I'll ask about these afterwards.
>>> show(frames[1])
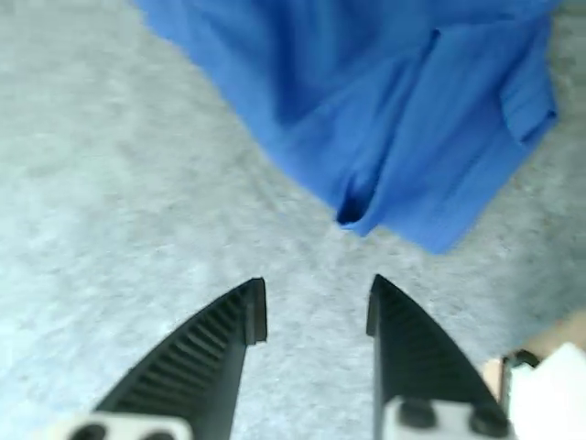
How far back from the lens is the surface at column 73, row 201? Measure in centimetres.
25.6
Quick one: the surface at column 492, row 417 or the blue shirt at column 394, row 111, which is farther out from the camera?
blue shirt at column 394, row 111
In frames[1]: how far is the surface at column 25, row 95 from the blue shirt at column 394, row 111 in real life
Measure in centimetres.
20.8
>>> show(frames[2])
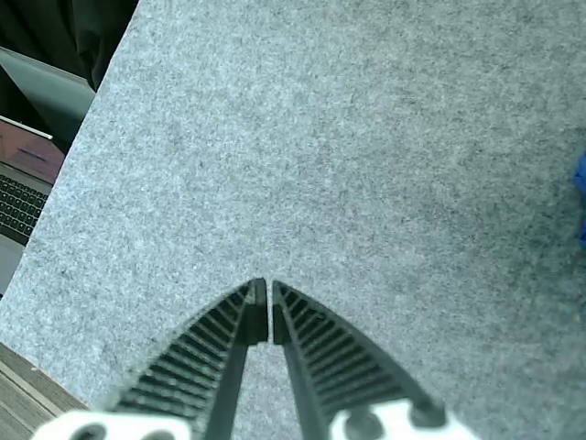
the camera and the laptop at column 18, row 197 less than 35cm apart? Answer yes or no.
No
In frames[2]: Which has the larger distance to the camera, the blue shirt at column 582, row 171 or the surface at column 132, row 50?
surface at column 132, row 50
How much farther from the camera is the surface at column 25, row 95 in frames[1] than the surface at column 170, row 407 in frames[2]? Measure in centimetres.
15.8
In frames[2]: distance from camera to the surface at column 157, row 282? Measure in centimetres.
33.8
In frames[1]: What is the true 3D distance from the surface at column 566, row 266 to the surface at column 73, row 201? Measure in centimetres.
28.5
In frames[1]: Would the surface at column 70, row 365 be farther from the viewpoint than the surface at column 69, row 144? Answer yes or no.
Yes
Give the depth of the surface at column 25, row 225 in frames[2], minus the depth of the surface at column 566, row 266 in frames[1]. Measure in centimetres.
55.3
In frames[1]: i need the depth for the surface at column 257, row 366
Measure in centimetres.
27.1
